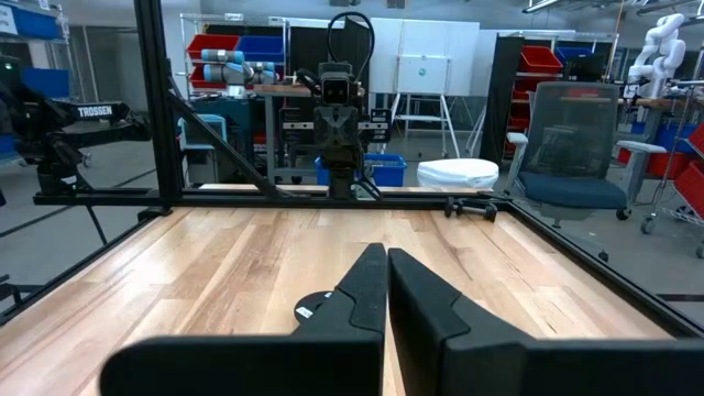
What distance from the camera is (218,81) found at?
2.51m

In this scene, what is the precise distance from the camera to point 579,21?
456.6 centimetres

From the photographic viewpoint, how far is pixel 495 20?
4.68m

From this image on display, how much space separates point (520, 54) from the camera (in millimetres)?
4031

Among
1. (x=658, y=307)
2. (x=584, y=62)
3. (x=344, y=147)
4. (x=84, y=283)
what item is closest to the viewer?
(x=658, y=307)

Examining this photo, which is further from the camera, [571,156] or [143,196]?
[571,156]

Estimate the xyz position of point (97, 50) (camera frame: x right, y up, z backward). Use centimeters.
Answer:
(-353.9, 206.7, -487.0)

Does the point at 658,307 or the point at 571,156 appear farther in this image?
the point at 571,156

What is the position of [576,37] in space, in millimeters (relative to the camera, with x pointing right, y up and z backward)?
(2773, 2011, -4388)

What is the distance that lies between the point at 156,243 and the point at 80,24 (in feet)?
18.37

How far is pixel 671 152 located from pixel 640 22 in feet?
9.01

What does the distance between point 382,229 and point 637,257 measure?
242.1cm

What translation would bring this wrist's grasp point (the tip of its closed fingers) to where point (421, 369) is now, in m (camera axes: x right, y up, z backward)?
(0.003, -0.016, 0.038)

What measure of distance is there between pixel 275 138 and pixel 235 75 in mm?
511

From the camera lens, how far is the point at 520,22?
184.15 inches

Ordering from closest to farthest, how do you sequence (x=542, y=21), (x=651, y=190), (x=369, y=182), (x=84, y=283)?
1. (x=84, y=283)
2. (x=369, y=182)
3. (x=651, y=190)
4. (x=542, y=21)

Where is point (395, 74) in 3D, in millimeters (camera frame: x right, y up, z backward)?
(554, 1668, -4730)

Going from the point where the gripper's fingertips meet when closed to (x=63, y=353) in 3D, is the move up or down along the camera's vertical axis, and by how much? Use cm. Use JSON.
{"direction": "down", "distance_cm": 12.9}

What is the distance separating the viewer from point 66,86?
3582 mm

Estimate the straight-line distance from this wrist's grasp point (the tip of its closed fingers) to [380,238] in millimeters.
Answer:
512

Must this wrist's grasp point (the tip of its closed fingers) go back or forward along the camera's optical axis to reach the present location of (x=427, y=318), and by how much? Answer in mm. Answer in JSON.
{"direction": "back", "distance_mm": 43}

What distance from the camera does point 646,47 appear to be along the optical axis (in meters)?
2.72

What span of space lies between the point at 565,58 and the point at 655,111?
1812 mm

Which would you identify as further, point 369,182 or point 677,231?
point 677,231

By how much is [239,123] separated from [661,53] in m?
3.18

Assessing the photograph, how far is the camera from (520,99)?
4183 mm

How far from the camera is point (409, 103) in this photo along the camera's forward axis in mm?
5160
